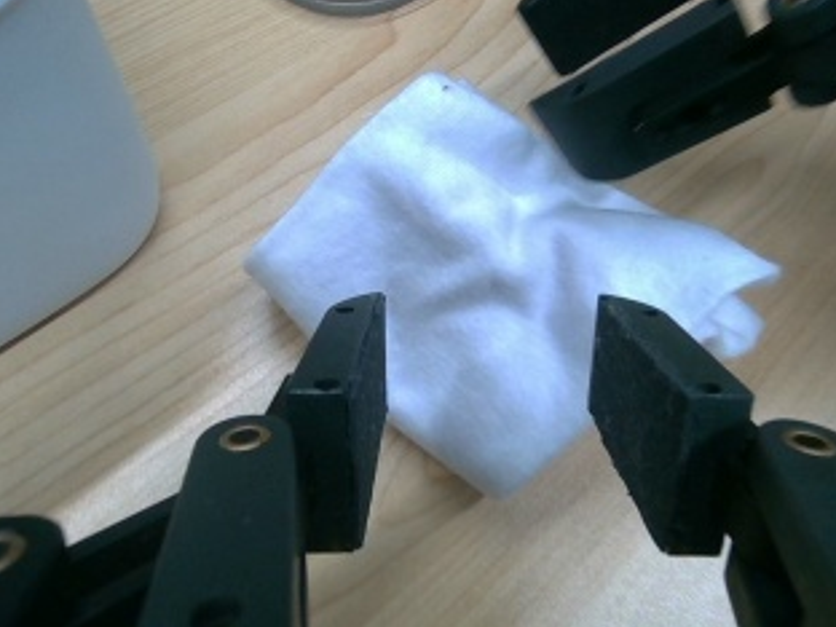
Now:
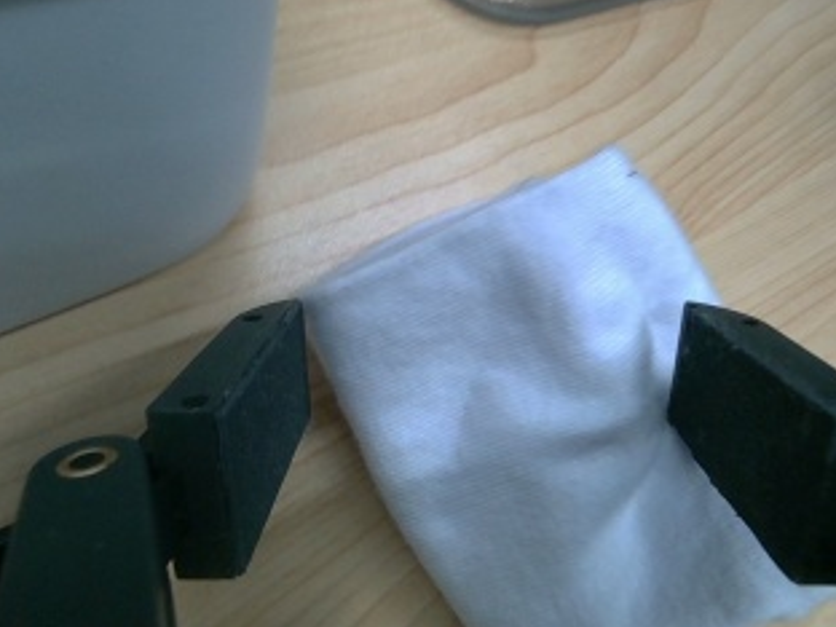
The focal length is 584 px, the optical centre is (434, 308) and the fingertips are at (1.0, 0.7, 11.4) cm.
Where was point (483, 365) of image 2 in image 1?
[390, 263]
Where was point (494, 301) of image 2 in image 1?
[376, 211]
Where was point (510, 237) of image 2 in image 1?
[365, 160]
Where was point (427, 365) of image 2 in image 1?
[349, 276]
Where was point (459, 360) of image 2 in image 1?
[371, 265]
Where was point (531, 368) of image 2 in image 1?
[421, 251]
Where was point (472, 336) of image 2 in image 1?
[373, 243]
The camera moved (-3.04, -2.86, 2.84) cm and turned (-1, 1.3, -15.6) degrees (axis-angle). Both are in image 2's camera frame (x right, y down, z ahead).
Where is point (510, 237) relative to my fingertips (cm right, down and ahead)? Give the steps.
Match in image 1: (365, 160)
Lens distortion: small
Corrected for the turn = (365, 160) rotated by (1, -1.3, 15.6) degrees = (395, 134)
Parallax in x = 395 - 510 = -115 px
Pixels from centre = 395 - 434 = -39 px
Depth = (focal length * move right - pixels from centre * move ahead) / parallax = (584 * (-3.04) - (-39) * 2.84) / (-115) = (-1775.36 - (-110.76)) / (-115) = -1664.6 / (-115) = 14.5 cm
Right of the camera = (x - centre x) * depth / focal length = (510 - 434) * 14.5 / 584 = 1.9 cm
Down from the camera = (y - centre y) * depth / focal length = (237 - 308) * 14.5 / 584 = -1.8 cm
From the fingertips = (right, down, depth) - fingertips = (1.9, -1.8, 14.5) - (1.0, 0.7, 11.4) = (0.9, -2.5, 3.1) cm
If I closed now, would that point be between the fingertips? no
